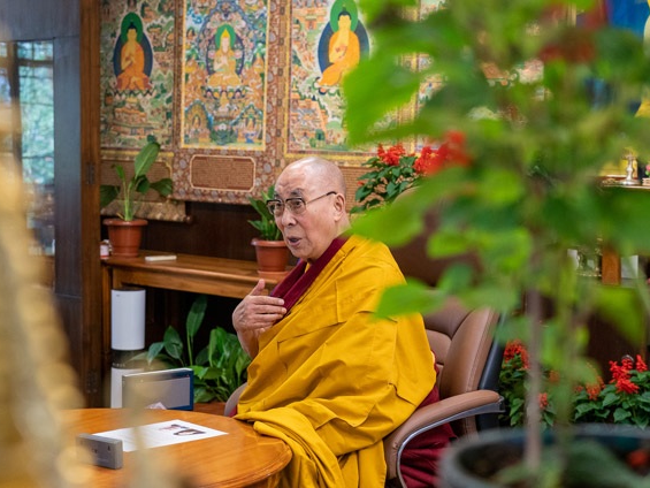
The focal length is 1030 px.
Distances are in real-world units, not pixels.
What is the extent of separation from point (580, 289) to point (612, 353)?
3930 mm

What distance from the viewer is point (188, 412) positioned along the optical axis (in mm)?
3053

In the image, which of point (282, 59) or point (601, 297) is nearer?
point (601, 297)

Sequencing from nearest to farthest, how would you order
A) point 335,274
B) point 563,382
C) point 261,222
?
point 563,382, point 335,274, point 261,222

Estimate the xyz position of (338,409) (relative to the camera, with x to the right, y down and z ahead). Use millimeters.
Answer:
(39, 464, 2908)

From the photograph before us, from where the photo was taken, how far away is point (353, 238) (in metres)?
3.35

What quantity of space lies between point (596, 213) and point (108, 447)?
2.01 m

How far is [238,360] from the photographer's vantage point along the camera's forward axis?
207 inches

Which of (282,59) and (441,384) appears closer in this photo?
(441,384)

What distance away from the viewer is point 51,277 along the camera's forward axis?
5874mm

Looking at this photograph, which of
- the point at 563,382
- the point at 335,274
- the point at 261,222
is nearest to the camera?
the point at 563,382

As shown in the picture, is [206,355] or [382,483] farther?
[206,355]

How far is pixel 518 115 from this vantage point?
0.60m

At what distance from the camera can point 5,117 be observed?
0.61m

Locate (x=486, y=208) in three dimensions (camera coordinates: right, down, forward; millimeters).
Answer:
(88, -19, 564)

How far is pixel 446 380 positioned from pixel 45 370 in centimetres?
278

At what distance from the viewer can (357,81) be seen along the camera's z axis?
58cm

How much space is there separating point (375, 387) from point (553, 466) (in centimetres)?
239

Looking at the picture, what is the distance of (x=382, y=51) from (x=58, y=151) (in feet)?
17.7

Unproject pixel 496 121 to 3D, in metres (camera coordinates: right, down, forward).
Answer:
(0.10, -0.07, 0.57)

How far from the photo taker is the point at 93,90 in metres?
5.58

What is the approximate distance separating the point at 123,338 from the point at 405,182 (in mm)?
2093

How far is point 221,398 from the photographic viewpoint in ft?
17.2
